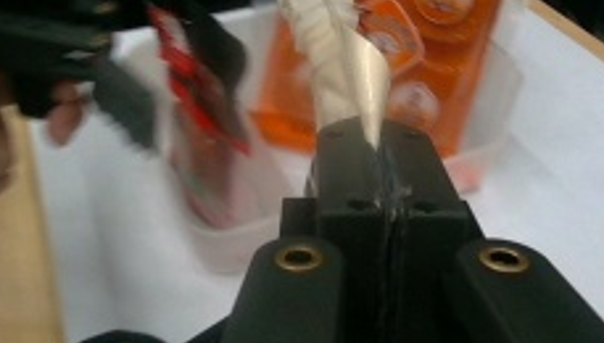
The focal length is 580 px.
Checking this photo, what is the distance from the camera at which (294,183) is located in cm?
41.1

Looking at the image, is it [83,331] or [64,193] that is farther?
[64,193]

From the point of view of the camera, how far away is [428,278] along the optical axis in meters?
0.081

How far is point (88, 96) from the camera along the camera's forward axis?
22.4 centimetres

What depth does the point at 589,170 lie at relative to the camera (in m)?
0.429

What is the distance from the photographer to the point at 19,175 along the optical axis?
0.434m

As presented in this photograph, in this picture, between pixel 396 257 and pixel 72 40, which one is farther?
pixel 72 40

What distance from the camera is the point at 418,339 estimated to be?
0.083 m

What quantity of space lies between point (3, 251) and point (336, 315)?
1.250ft

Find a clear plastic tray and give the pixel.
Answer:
(470, 125)

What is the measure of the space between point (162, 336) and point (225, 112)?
132 millimetres

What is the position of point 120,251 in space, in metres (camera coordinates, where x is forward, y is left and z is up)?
(0.369, 0.116, -0.051)

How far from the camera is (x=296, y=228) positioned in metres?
0.091

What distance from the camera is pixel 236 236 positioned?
32.5 centimetres

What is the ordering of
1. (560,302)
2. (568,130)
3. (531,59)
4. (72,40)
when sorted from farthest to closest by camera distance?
1. (531,59)
2. (568,130)
3. (72,40)
4. (560,302)

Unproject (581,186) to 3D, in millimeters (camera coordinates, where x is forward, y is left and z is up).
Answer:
(417, -205, -10)

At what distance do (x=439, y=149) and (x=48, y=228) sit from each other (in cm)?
27.2

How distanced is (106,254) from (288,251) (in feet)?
1.050
